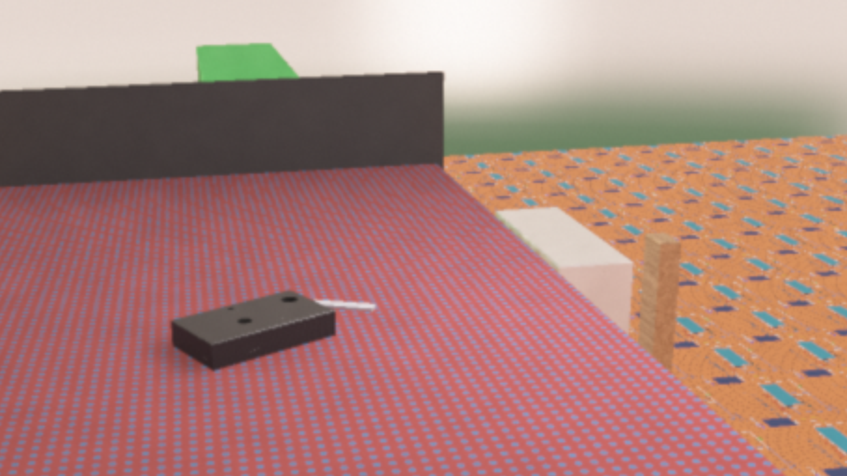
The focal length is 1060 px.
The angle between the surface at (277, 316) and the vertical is 88 deg.
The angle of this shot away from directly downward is 74 deg.
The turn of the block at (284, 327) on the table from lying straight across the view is 41 deg.
